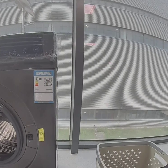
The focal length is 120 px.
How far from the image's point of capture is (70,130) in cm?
100.5

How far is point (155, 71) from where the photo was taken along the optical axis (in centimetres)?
120.4

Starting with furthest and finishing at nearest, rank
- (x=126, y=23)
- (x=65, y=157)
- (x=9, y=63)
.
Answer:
(x=126, y=23), (x=65, y=157), (x=9, y=63)

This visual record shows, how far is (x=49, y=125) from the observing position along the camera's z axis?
378 millimetres

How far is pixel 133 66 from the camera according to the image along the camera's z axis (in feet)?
3.742

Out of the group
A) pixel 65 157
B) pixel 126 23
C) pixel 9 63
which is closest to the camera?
pixel 9 63

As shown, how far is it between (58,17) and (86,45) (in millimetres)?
348

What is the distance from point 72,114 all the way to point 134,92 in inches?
26.51

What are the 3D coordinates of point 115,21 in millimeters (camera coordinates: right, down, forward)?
(299, -580, 1056)

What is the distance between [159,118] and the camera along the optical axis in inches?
50.71

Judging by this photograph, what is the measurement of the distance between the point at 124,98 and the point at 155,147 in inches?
24.46

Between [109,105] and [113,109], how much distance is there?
0.223ft

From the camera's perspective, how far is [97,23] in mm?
1034

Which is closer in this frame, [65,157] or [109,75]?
[65,157]

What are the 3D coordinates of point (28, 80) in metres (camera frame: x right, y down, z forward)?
(-0.178, -0.015, 0.354)

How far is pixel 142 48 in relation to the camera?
1143mm

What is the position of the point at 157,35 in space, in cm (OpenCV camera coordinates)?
(78.8, -54.0, 116.7)

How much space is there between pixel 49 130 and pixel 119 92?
0.901 meters

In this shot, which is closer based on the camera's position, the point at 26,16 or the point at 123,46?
the point at 26,16

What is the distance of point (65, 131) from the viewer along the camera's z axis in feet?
3.477

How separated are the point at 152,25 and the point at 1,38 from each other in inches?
53.77

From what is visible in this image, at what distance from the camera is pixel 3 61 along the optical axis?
32.7 centimetres
